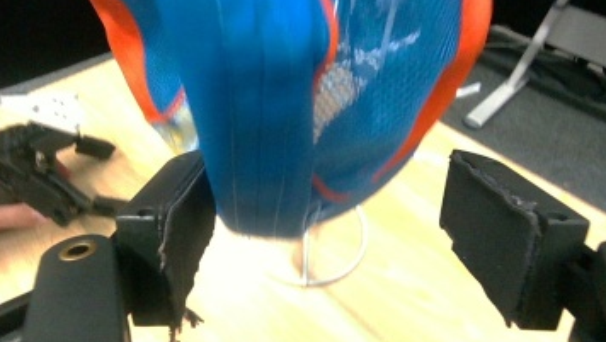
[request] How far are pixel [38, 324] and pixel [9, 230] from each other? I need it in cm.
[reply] 43 centimeters
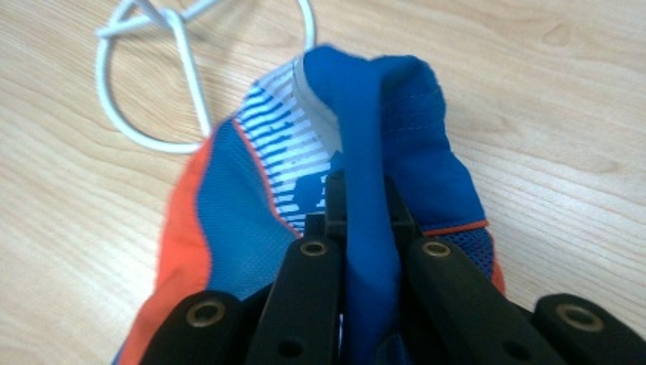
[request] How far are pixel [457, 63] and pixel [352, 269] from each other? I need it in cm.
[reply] 15 centimeters
